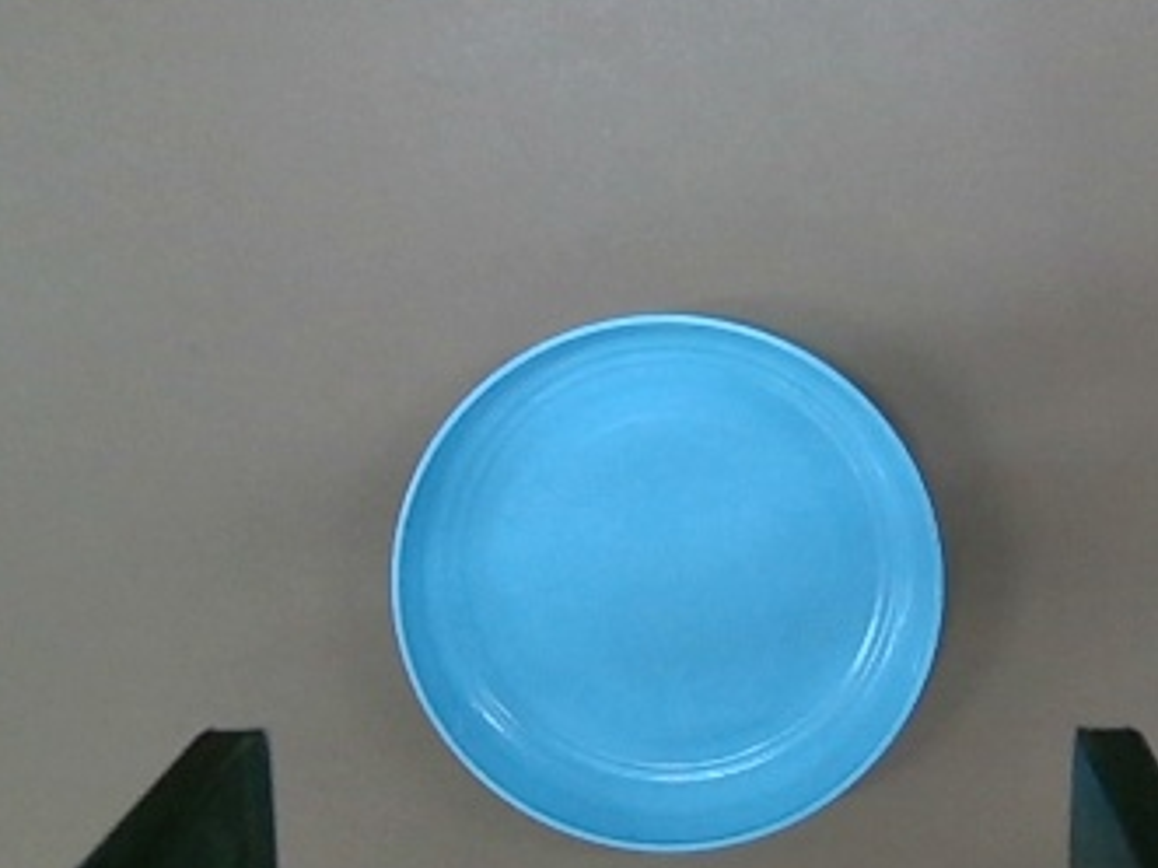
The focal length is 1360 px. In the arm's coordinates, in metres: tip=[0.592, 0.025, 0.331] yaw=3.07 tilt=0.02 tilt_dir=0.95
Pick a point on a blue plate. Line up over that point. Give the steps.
Blue plate: pixel (669, 579)
Spot straight below the gripper: (743, 325)
Offset right in the image ≈ -0.030 m
Offset up in the image ≈ -0.097 m
Image right, in the arm's axes = (cos(yaw), sin(yaw)) = (cos(3.07), sin(3.07)) = (-0.997, 0.072)
Image up, in the arm's axes = (-sin(yaw), cos(yaw)) = (-0.072, -0.997)
Move = offset right × image right + offset up × image up = -0.030 × (-0.997, 0.072) + (-0.097) × (-0.072, -0.997) = (0.037, 0.095) m
Target = tip + move = (0.592, 0.025) + (0.037, 0.095) = (0.629, 0.120) m
Distance to move = √(0.037² + 0.095²) = 0.102 m
Lined up before moving (within 0.02 m)? 0.102 ≥ 0.02, so no
